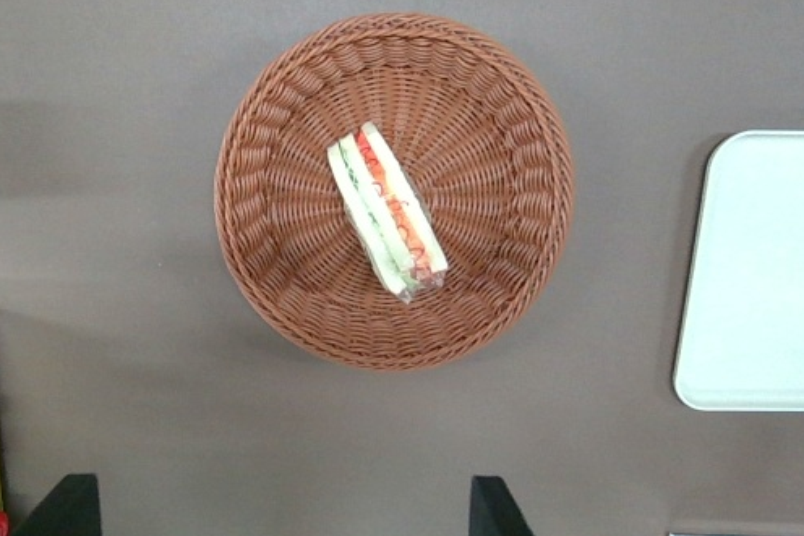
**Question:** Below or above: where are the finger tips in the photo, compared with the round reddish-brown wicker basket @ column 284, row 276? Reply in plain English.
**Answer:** The finger tips appear below the round reddish-brown wicker basket @ column 284, row 276 in the photo.

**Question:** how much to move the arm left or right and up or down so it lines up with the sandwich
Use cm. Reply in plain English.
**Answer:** The gripper is lined up with the sandwich once it moves 5.2 cm right and 5.4 cm up.

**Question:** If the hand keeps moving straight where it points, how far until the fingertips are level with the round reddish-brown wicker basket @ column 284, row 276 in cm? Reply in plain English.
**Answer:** Moving straight along its axis, the tool tip reaches the level of the round reddish-brown wicker basket after 40.8 cm.

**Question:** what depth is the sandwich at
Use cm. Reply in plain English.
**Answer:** The z-distance from the camera to the sandwich is 47.9 cm.

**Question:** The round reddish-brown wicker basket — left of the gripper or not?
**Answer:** Yes

